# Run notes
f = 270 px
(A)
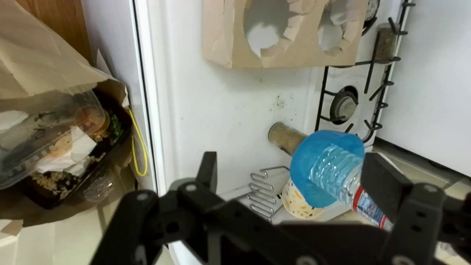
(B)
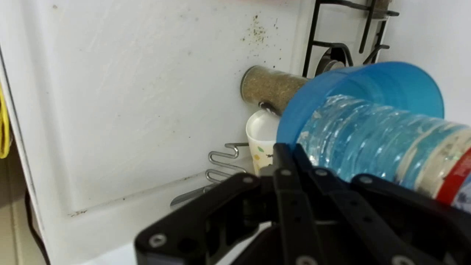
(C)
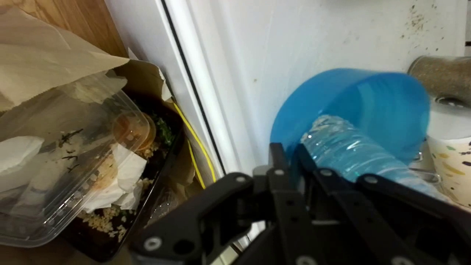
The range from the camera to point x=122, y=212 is 39 cm.
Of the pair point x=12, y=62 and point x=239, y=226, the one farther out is point x=12, y=62.
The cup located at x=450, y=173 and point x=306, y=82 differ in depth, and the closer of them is point x=306, y=82.
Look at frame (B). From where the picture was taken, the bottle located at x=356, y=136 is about 17 cm away.
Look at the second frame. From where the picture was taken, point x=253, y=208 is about 12 cm away.
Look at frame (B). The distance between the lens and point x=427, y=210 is 10 cm.
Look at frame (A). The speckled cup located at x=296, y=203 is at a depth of 49 cm.
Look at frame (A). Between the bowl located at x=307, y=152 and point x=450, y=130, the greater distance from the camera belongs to point x=450, y=130.
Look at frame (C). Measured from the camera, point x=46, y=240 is 35 cm away.
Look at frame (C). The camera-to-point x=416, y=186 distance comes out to 15 cm.
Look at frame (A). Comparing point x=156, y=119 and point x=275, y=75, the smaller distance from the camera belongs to point x=156, y=119.
